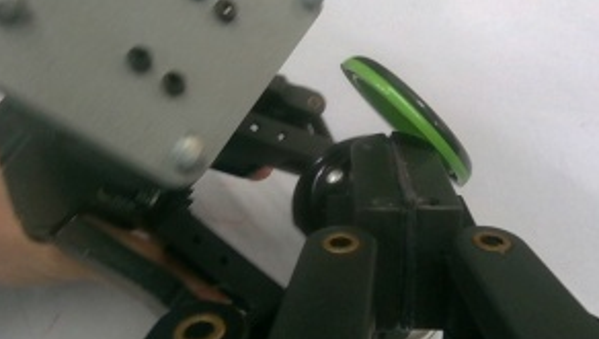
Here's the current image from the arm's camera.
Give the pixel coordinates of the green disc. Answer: (411, 118)
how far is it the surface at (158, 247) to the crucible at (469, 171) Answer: Crucible not visible.
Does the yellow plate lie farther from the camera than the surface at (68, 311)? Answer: Not in the image.
